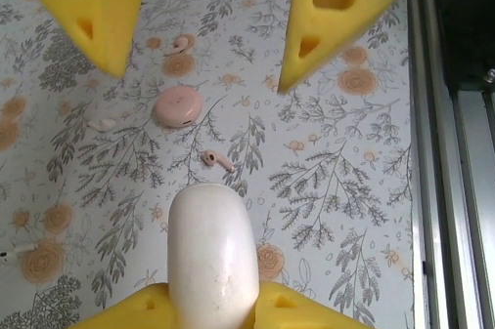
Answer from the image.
If the aluminium rail located at (468, 185) slid sideways at a constant speed, which way, right or left, would get it out of the photo sooner?
right

Which way would you flick the aluminium rail located at (468, 185), left or right from the camera's view, to shrink its gap to the small round pinkish disc located at (178, 107)?
left

If this photo were rotated 180 degrees, which would then sit nearer the top edge, the aluminium rail located at (468, 185) or the small round pinkish disc located at (178, 107)?
the aluminium rail

